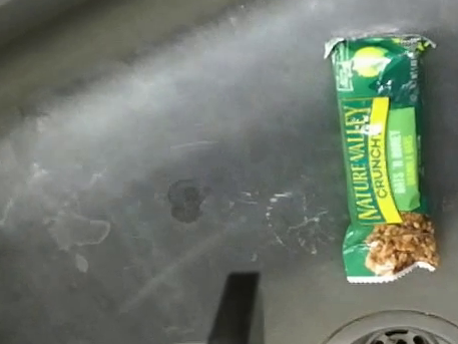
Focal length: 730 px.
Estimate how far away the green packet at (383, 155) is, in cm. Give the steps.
Physical size ≈ 12.7 cm
Endpoints: (378, 36), (390, 280)
Size in the image = √((390 - 378)² + (280 - 36)²) = 244 px
Distance from the camera = focal length × physical size / size in the image = 730 × 12.7 / 244 = 38.0 cm
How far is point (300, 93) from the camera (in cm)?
37.5
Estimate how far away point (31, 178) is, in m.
0.399
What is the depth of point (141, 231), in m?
0.410
